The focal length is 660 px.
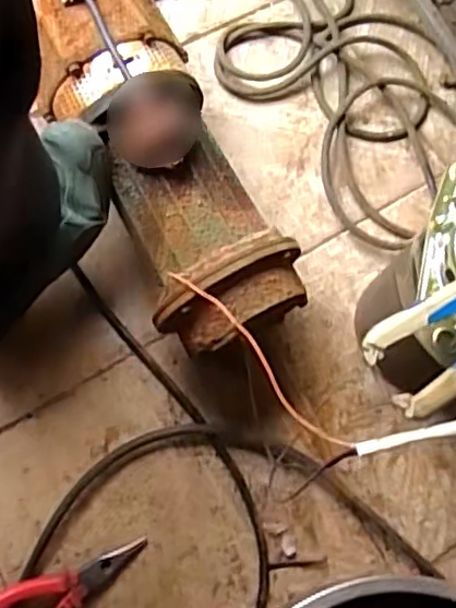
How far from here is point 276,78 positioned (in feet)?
2.54

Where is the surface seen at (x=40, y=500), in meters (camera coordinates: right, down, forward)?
(-0.174, 0.173, 0.667)

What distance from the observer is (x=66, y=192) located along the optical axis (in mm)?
610

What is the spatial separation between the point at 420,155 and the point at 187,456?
1.392ft

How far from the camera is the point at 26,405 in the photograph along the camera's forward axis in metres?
0.69

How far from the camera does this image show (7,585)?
2.143ft

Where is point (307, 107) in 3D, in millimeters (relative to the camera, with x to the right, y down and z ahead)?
(96, -238, 773)

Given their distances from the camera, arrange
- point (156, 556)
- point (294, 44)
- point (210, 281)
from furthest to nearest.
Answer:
point (294, 44), point (156, 556), point (210, 281)

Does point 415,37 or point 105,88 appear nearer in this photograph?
point 105,88

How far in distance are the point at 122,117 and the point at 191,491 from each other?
35.7 centimetres

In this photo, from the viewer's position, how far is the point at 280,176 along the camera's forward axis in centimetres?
75.5

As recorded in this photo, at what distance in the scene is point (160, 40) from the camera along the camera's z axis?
63.3 centimetres

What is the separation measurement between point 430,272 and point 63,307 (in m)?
0.38

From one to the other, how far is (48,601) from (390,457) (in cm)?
33.6

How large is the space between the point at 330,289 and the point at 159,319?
0.696ft

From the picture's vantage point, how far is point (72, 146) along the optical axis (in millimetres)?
595

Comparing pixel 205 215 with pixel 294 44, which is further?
pixel 294 44

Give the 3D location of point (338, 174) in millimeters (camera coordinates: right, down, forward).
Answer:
(128, -153, 757)

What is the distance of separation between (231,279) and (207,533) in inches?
9.83

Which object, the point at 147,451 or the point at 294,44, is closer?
the point at 147,451

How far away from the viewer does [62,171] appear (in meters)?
0.60

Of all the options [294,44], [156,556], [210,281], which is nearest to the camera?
[210,281]

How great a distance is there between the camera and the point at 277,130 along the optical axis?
2.513 feet
